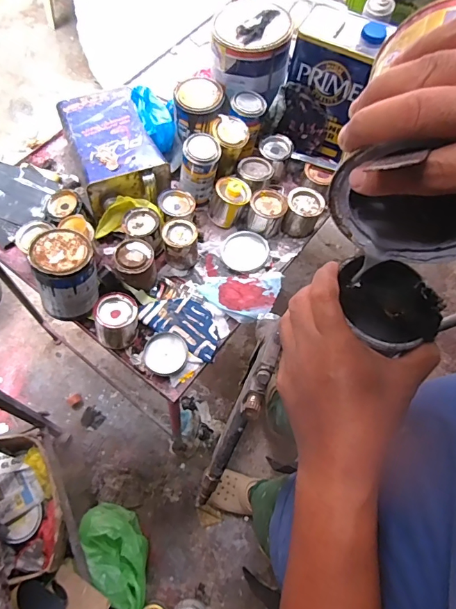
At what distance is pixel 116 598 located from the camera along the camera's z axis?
97.3cm

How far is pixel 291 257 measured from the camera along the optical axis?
826 mm

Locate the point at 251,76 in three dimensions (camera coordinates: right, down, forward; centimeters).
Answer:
(4.2, -44.9, 82.2)

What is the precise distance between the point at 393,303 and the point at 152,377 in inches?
18.63

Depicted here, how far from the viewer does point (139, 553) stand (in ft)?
3.329

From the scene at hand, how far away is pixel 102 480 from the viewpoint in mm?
1210

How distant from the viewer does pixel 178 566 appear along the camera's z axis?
113.4 cm

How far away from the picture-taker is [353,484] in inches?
11.09

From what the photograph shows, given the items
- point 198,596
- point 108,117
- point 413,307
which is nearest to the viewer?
point 413,307

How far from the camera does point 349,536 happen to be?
27.3 centimetres

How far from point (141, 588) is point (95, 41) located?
2.122 meters

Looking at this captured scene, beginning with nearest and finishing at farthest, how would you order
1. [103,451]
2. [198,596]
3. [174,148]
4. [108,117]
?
[108,117], [174,148], [198,596], [103,451]

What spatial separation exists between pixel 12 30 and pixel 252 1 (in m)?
1.481

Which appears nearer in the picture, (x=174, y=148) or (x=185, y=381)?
(x=185, y=381)

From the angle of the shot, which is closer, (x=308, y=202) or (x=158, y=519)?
(x=308, y=202)

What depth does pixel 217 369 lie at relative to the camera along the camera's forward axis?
1.387 metres

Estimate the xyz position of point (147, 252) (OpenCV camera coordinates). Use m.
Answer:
(-0.149, -0.093, 0.722)

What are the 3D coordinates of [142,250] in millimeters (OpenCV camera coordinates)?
(-158, -96, 720)

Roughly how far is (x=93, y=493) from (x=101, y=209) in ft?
2.863

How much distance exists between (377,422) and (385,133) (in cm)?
18.7

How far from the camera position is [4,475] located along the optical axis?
0.952 meters

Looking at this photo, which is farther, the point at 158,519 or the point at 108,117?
the point at 158,519

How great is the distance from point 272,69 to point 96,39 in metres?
1.414
